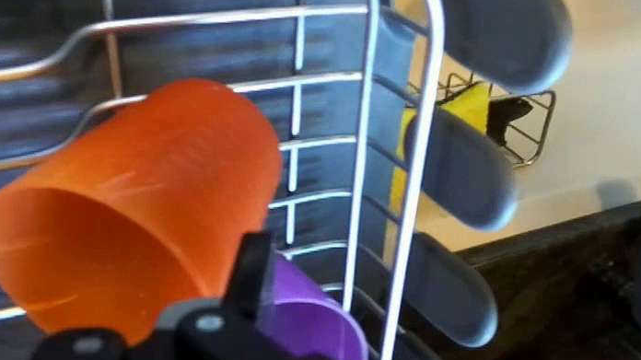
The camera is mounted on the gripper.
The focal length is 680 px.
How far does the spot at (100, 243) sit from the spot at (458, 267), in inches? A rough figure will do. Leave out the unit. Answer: 5
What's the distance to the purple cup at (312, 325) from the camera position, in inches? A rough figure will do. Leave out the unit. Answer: 10
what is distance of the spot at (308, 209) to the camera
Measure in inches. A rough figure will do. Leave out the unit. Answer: 13
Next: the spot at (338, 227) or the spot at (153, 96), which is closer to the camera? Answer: spot at (153, 96)
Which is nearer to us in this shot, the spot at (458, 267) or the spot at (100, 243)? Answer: spot at (100, 243)
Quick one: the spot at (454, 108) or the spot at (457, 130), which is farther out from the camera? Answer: spot at (454, 108)
